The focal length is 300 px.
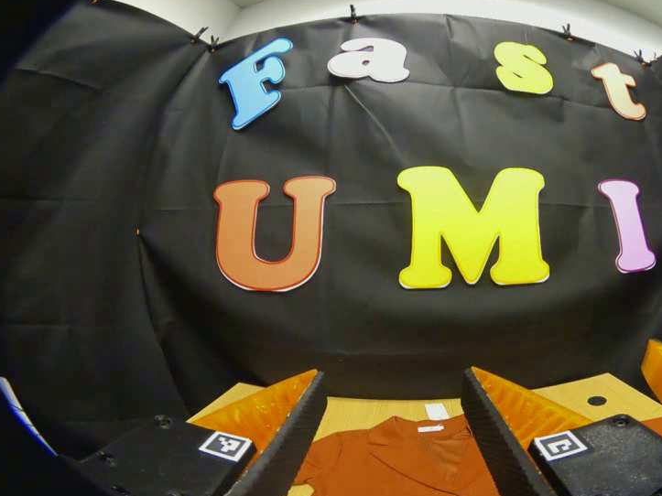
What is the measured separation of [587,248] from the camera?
0.522 m

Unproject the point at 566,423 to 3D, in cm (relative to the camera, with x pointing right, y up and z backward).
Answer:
(7.6, -7.1, -5.9)

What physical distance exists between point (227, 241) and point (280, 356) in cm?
36.6

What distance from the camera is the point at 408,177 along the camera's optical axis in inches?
25.34

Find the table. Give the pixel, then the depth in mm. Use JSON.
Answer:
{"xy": [367, 415], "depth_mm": 623}

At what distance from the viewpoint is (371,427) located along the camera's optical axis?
0.570 m

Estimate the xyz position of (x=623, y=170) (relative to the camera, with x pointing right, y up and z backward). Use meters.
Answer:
(0.813, 0.271, -0.496)

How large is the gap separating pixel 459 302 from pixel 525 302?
0.161m

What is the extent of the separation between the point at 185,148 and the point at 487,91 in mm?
921

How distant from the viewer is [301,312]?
2.268ft

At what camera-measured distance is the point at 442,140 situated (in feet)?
2.096

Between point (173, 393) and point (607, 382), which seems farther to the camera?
point (173, 393)

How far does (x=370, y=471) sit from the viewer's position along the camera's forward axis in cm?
38.2

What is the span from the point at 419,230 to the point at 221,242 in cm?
50.9

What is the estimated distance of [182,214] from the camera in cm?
78.6

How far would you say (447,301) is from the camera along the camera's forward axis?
609 millimetres

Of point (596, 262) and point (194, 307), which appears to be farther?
point (194, 307)
